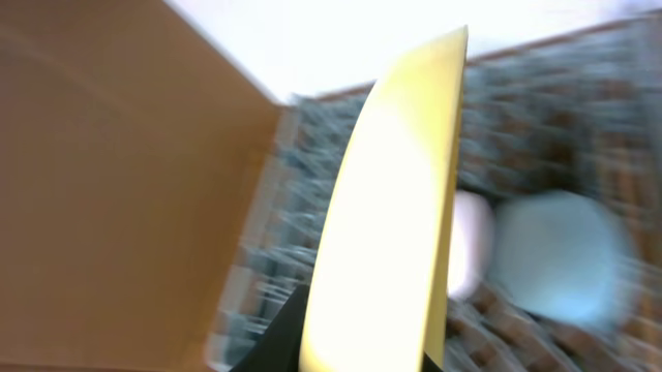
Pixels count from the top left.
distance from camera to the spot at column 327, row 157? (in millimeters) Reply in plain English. The depth at the spot at column 327, row 157 is 582 millimeters.
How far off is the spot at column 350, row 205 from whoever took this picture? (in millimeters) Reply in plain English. The depth of the spot at column 350, row 205 is 72 millimeters.
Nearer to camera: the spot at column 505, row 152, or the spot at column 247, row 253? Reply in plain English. Between the spot at column 505, row 152 and the spot at column 247, row 253, the one closer to the camera is the spot at column 505, row 152.
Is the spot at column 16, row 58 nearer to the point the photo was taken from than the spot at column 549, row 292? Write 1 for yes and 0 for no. 0
